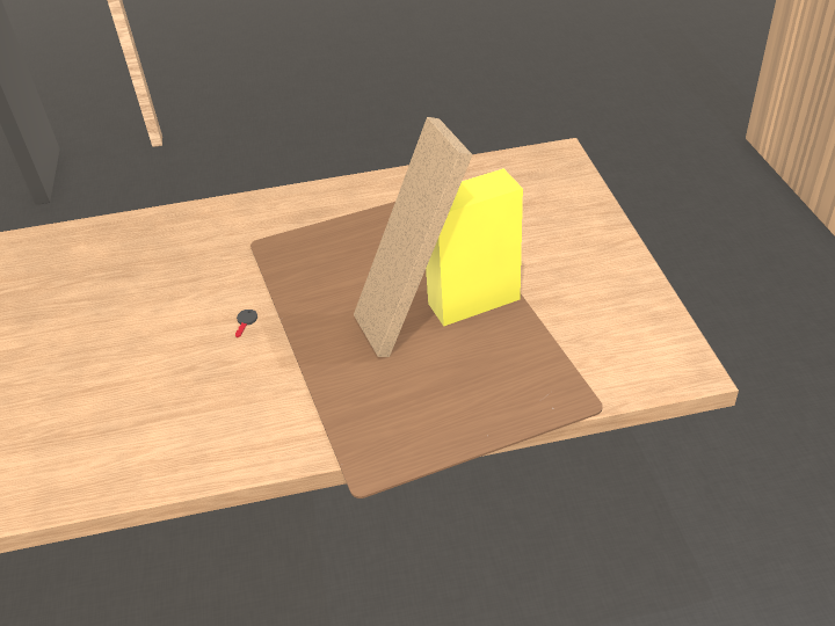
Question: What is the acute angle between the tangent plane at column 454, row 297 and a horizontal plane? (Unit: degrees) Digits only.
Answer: 90

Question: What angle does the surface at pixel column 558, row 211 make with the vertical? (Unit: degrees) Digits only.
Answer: 90

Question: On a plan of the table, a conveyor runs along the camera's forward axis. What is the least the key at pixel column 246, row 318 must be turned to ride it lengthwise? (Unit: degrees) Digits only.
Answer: 17

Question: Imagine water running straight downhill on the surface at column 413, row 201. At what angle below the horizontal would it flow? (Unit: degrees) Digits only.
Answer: 65

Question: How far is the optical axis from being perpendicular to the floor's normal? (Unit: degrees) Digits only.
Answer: 43

